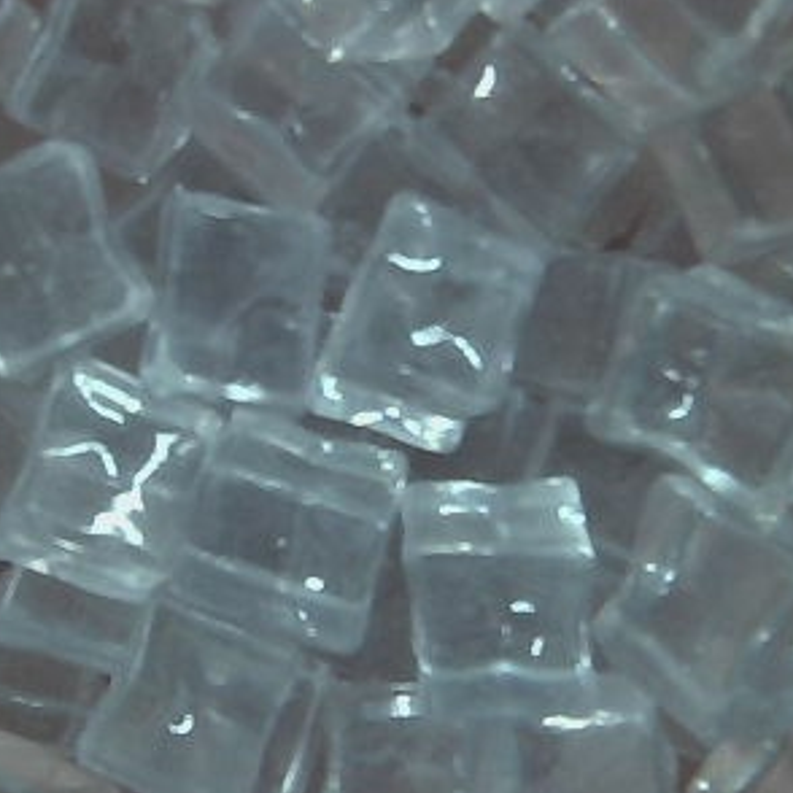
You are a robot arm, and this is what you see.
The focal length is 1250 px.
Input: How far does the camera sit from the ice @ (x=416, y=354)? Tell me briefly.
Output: The camera sees the ice @ (x=416, y=354) at a depth of 149 mm.
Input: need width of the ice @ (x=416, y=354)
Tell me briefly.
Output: The ice @ (x=416, y=354) measures 21 mm across.
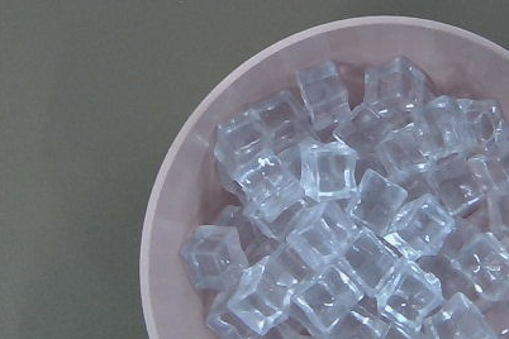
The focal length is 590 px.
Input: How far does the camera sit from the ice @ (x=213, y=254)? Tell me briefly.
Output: The camera sees the ice @ (x=213, y=254) at a depth of 267 mm.
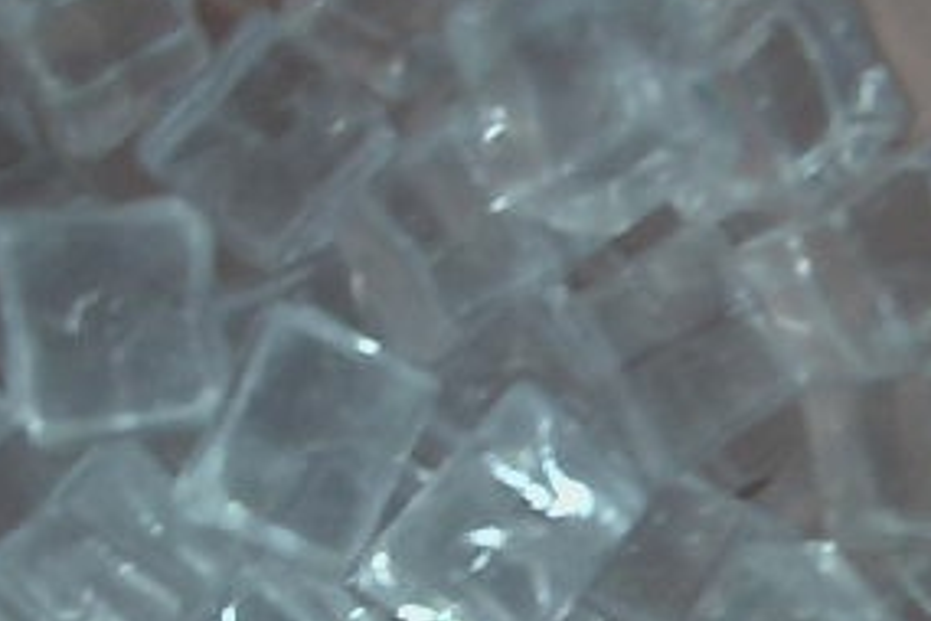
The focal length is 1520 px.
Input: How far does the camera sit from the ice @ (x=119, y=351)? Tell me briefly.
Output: The camera sees the ice @ (x=119, y=351) at a depth of 163 mm.
